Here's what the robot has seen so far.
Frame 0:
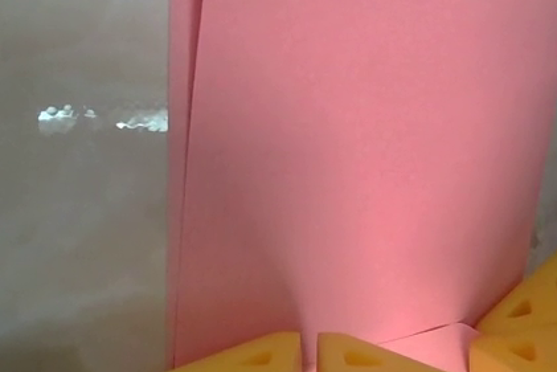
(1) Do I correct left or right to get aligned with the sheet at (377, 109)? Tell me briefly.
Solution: Right, no doubt.
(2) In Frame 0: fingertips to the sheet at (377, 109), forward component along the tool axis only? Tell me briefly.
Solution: 0.024 m more.
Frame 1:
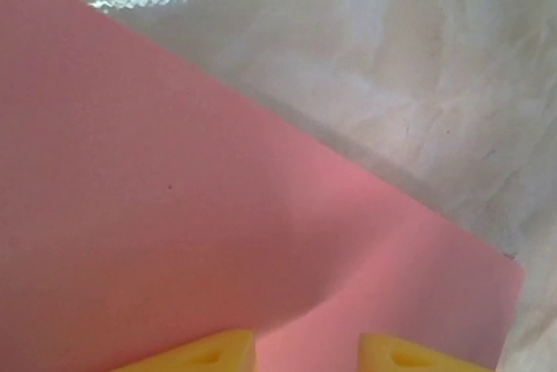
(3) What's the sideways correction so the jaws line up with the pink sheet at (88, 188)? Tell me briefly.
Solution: Probably 0.032 m to the left.
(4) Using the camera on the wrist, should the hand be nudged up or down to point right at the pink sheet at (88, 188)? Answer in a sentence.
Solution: The answer is up.
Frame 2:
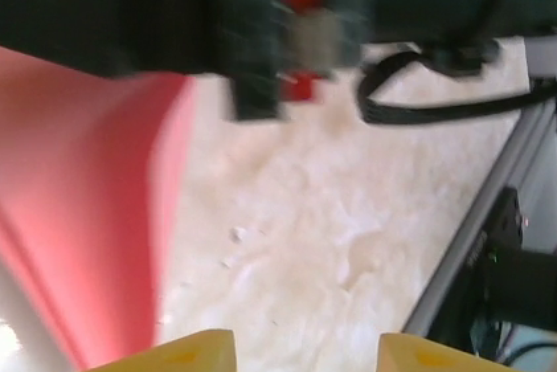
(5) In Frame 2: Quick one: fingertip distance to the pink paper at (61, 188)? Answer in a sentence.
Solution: I'd put it at 0.096 m.
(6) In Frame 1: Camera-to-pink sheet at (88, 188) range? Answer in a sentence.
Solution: The camera is 0.075 m from the pink sheet at (88, 188).
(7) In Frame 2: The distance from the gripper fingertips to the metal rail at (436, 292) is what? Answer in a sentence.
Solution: I'd put it at 0.292 m.
